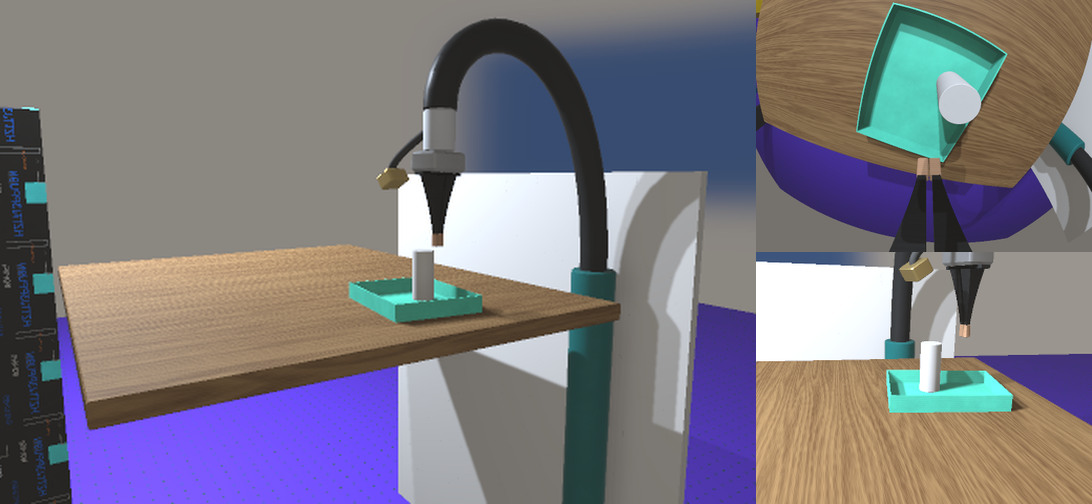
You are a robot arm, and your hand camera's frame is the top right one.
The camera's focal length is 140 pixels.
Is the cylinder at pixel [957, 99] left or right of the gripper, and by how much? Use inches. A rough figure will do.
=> 1 in right
